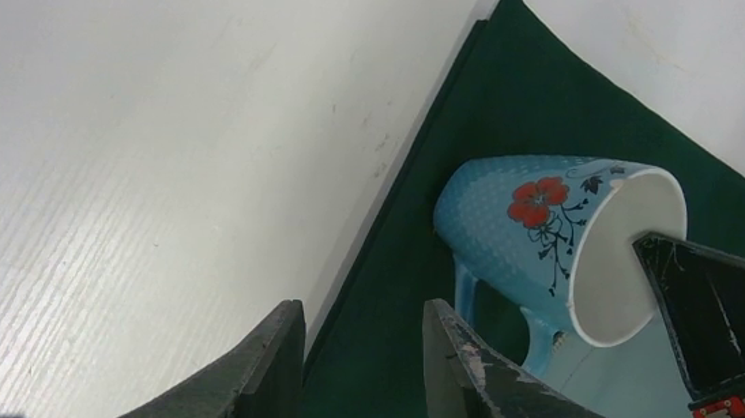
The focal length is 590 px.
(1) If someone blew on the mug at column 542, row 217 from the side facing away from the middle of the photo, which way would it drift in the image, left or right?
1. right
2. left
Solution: 2.
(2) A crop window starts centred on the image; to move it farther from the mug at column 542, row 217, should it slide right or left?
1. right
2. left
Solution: 2.
